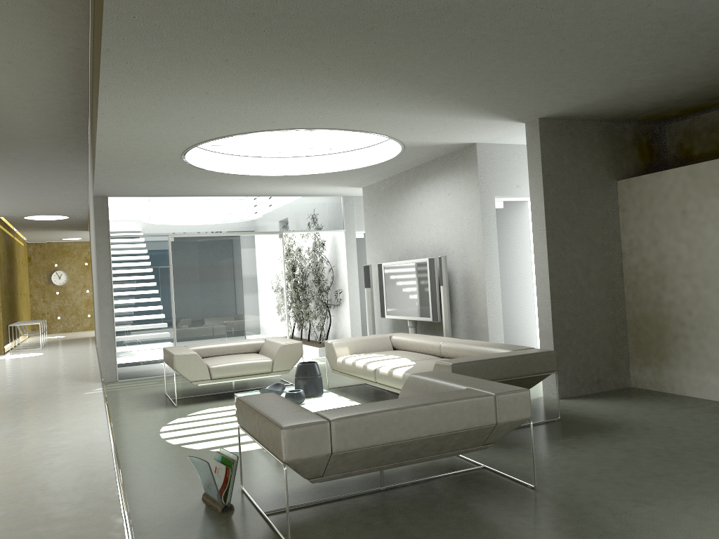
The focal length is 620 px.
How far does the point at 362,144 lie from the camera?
7.94m

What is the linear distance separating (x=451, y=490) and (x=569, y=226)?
336 centimetres

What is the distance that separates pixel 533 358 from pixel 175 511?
294 centimetres

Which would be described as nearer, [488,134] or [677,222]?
[677,222]

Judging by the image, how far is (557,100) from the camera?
5.38 meters

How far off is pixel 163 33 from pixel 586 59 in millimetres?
2834

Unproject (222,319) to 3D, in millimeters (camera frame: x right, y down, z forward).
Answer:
(-2126, 778, 9644)

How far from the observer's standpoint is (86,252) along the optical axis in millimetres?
22806

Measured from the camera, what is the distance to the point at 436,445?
3376mm

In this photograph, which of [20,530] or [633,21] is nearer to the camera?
[20,530]

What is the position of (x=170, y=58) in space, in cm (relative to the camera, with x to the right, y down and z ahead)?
(-117, -131, 388)

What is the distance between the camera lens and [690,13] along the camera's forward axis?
144 inches

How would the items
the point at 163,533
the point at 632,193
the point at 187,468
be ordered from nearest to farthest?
the point at 163,533, the point at 187,468, the point at 632,193

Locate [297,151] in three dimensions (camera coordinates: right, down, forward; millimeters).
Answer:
(-812, -1537, 8136)

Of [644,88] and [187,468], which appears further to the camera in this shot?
[644,88]

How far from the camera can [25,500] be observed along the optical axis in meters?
3.91

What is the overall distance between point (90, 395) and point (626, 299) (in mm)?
6445

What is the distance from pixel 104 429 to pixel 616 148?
18.8 ft

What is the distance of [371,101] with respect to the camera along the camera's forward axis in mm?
5075

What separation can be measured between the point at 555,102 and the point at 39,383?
8.20 meters

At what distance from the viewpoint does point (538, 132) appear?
19.6 ft

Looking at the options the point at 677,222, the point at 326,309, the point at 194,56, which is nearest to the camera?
the point at 194,56

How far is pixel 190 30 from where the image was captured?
348cm
